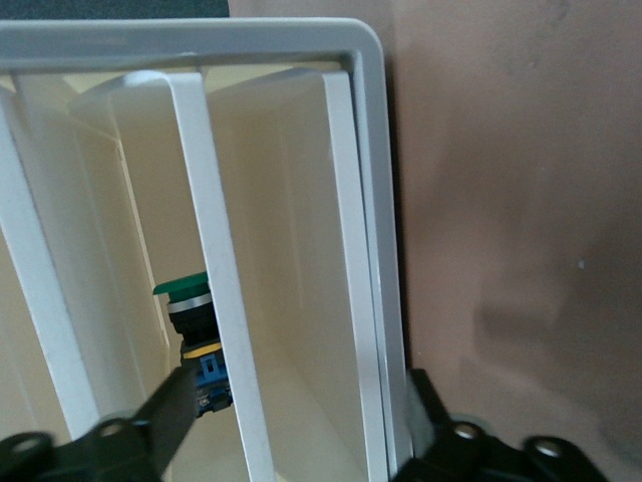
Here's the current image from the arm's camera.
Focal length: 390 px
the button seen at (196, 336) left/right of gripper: left
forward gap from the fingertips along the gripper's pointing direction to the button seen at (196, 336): 2.1 in
